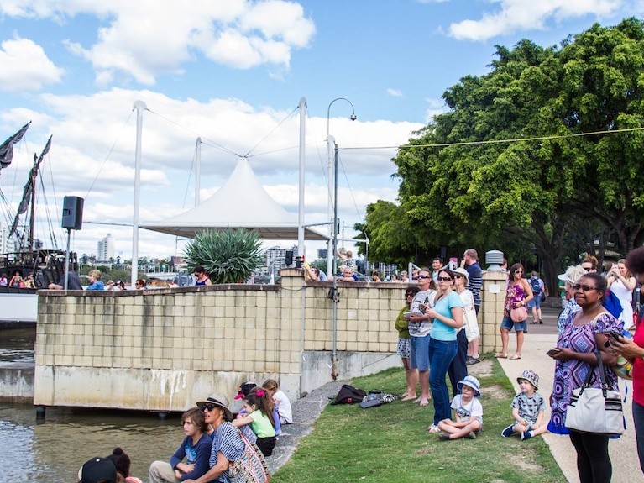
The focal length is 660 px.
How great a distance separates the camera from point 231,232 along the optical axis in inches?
707

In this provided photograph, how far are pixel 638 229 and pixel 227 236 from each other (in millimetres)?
18734

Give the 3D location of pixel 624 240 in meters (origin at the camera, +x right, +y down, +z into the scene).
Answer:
(12.67, -0.03, 27.87)

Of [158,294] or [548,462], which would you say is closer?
[548,462]

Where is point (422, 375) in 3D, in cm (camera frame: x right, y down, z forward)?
(140, 185, 921)

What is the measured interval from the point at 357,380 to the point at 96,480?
8900 mm

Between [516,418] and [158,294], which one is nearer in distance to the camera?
[516,418]

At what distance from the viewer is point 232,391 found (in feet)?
46.3

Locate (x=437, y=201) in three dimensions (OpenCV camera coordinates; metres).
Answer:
(5.43, -1.90, 31.39)

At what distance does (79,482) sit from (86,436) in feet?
28.8

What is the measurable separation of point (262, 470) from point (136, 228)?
56.7 feet

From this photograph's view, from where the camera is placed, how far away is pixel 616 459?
6087 mm

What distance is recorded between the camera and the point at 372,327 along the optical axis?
1379 centimetres

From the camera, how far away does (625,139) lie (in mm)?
24006

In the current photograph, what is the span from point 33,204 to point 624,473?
54.4 metres

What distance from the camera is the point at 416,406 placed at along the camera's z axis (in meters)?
9.49

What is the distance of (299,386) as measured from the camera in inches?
550

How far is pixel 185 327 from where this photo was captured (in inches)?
566

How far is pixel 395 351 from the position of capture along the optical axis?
537 inches

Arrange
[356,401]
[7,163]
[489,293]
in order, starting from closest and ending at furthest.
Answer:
[356,401]
[489,293]
[7,163]

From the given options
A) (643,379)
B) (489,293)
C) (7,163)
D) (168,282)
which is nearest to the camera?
(643,379)

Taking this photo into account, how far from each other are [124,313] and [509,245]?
130ft

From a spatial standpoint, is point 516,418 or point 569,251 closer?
point 516,418
